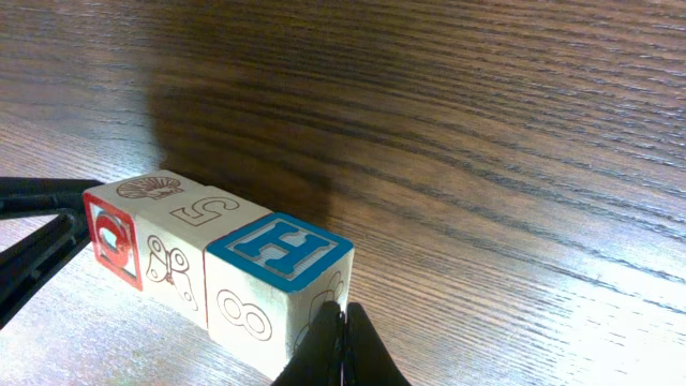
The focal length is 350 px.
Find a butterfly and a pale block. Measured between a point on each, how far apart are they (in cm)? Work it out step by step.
Butterfly: pixel (167, 268), depth ≈ 10.1 cm
Pale block: pixel (280, 263), depth ≈ 8.9 cm
Gap in the image plane ≈ 3.5 cm
Depth gap = 10.1 - 8.9 = 1.2 cm
Straight-line distance = √(gap in the image plane² + depth gap²) = √(3.5² + 1.2²) = 3.7 cm
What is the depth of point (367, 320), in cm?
8.0
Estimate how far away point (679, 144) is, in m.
0.08
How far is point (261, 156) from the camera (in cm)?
12.4
